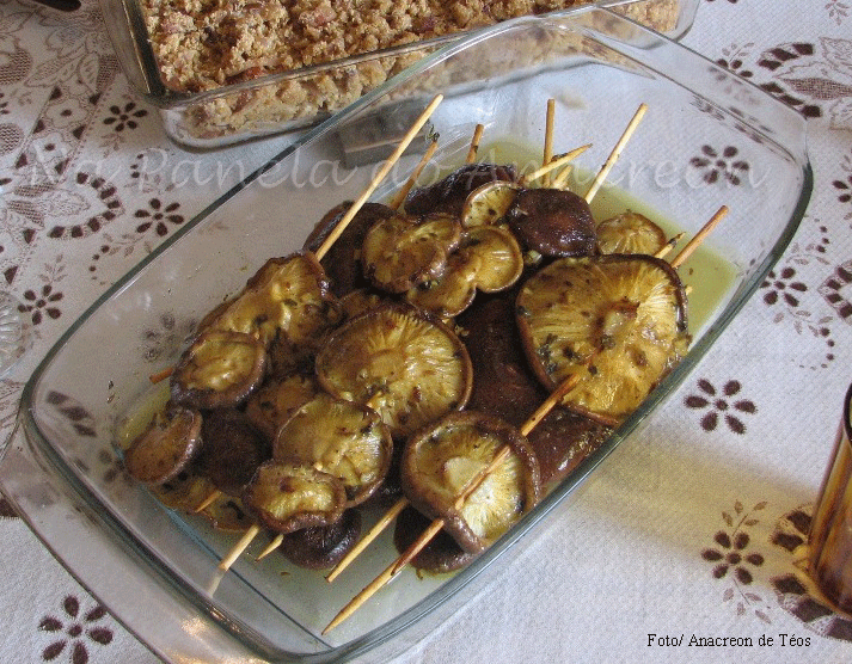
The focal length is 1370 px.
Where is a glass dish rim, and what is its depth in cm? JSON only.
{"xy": [562, 490], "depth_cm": 55.8}
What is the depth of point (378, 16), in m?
0.776
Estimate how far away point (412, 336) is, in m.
0.596
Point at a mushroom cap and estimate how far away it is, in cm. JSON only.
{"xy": [604, 329], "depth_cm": 59.5}
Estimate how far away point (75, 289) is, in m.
0.740
